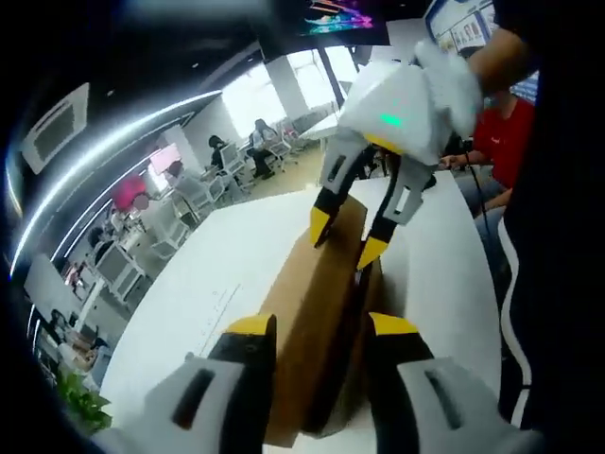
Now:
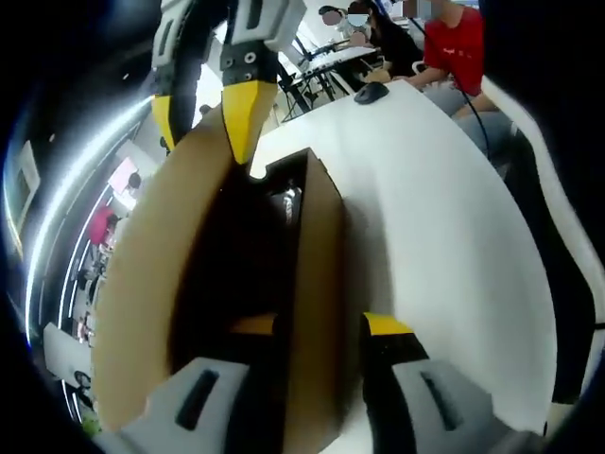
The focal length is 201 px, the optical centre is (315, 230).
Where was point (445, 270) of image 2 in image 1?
[436, 328]
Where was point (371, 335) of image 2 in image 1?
on the gripper
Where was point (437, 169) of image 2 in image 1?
[451, 261]
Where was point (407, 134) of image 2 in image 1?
[439, 226]
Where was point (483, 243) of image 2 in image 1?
[464, 317]
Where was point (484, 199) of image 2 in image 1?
[475, 288]
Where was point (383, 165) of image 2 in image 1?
[416, 248]
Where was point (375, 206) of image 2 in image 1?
[403, 278]
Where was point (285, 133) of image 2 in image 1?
hidden
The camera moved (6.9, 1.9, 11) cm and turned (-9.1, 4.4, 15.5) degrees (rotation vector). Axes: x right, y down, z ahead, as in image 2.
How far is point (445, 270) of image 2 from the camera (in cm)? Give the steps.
Match in image 1: (436, 328)
Lens distortion: too large to triangulate
Depth ≈ 15.6 cm
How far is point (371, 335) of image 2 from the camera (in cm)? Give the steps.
Match in image 1: it moves with the camera, so can't triangulate
Depth ≈ 8.7 cm
